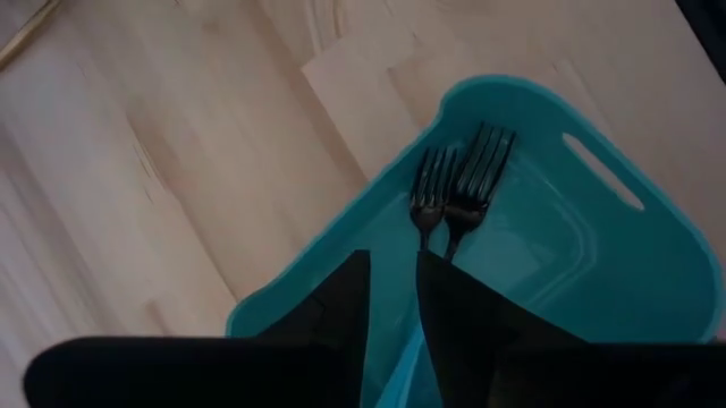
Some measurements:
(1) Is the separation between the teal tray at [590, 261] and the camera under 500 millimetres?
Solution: yes
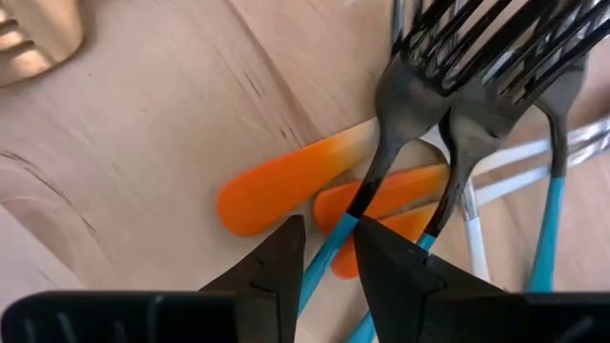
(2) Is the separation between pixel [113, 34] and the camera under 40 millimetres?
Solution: no
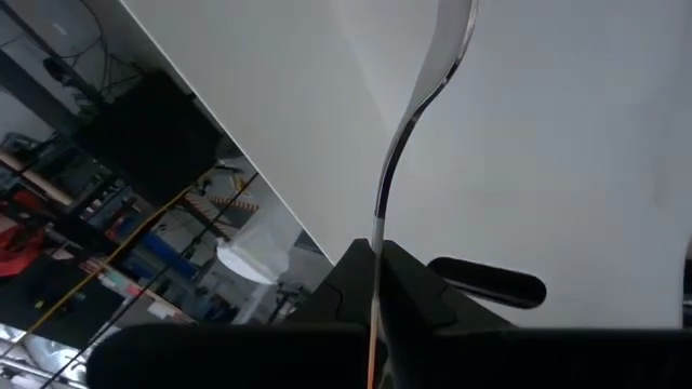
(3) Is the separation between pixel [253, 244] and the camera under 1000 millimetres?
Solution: no
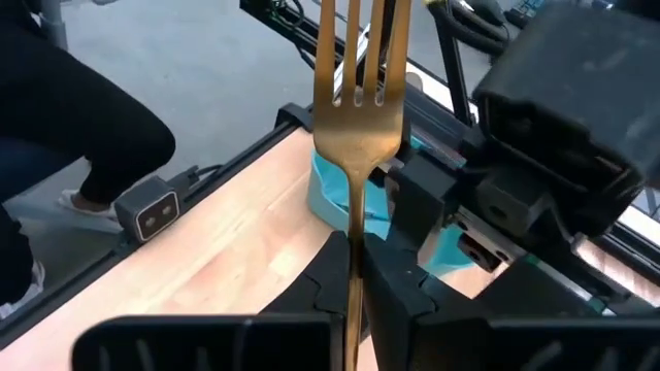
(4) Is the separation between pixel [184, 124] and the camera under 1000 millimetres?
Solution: no
